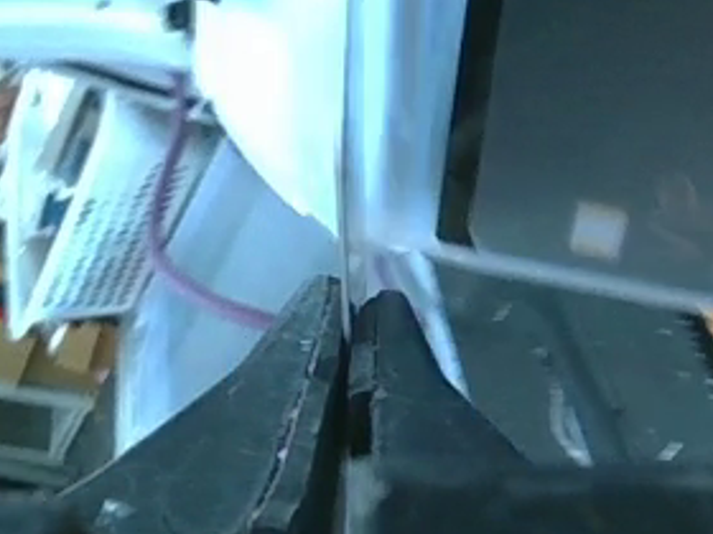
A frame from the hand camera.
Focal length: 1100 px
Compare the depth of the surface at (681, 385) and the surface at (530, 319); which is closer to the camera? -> The surface at (681, 385).
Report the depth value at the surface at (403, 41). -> 161 millimetres.
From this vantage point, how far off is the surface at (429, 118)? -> 171 millimetres.
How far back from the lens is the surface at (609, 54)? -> 158 millimetres.
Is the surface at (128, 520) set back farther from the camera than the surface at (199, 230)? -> No.
